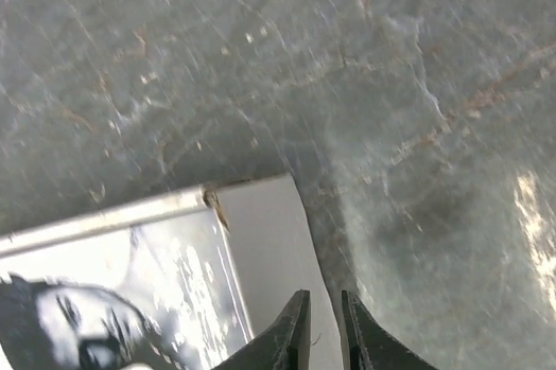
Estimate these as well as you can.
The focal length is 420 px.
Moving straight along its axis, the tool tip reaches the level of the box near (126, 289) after 0.9 centimeters.
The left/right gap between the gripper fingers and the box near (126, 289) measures 7.7 centimeters left.
